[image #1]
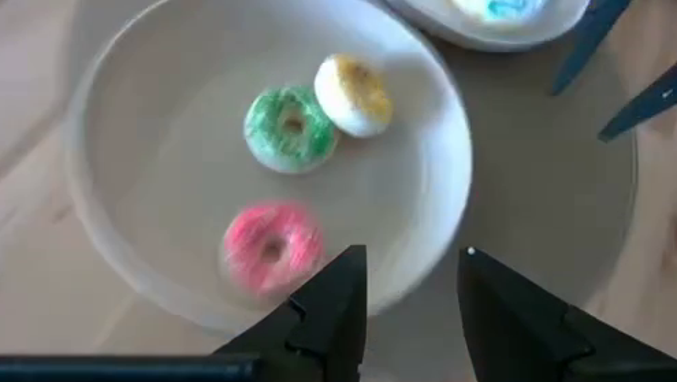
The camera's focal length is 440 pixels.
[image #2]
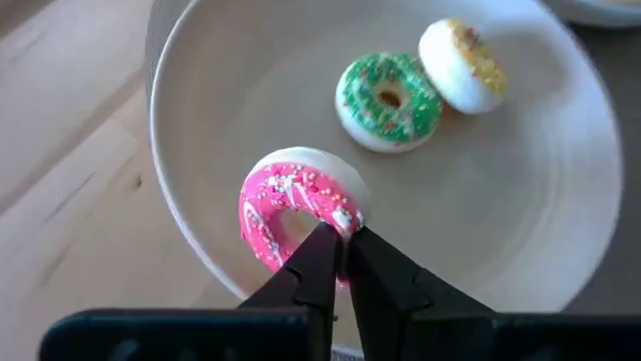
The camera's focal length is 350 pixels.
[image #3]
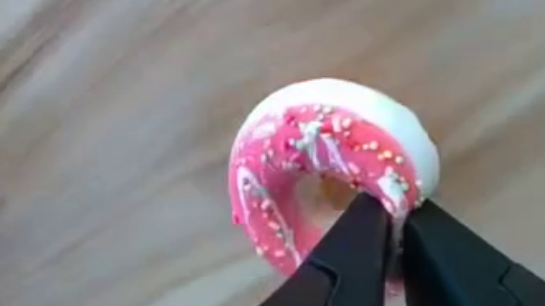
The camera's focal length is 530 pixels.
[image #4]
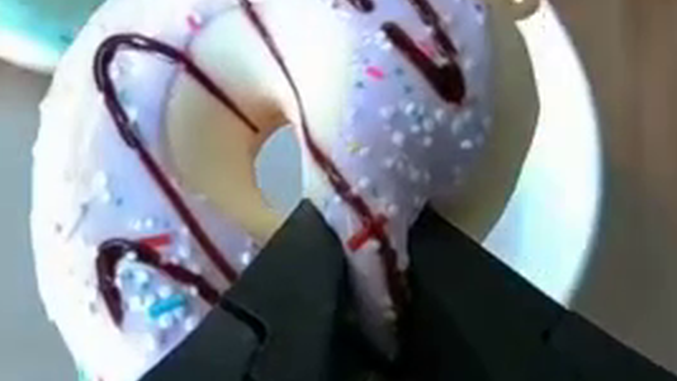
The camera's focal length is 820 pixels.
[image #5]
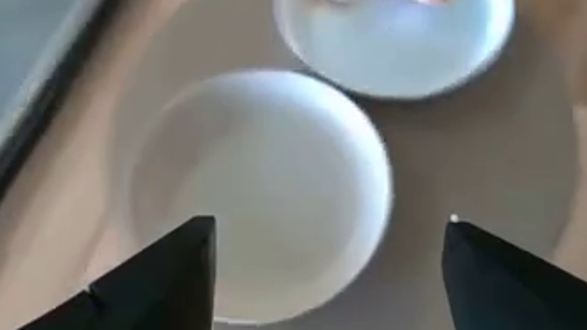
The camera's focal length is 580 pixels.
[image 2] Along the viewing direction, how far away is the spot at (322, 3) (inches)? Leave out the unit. 7.2
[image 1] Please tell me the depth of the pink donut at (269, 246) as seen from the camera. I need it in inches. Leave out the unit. 8.5
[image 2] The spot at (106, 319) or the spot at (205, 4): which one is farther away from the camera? spot at (205, 4)
